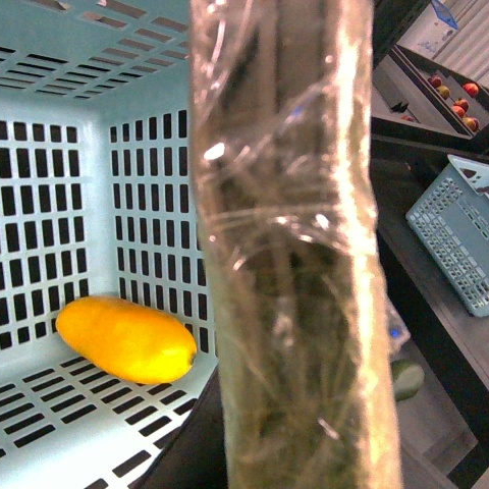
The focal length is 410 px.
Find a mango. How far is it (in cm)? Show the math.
Position in the image: (125, 339)
Endpoints: (113, 375), (137, 304)
Span in pixels = √((137 - 113)² + (375 - 304)²) = 75 px
Real span ≈ 5.3 cm
Depth = focal length × real span / span in pixels = 410 × 5.3 / 75 = 29.0 cm
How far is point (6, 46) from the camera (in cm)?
20.2
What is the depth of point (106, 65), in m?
0.239
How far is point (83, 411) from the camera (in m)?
0.266
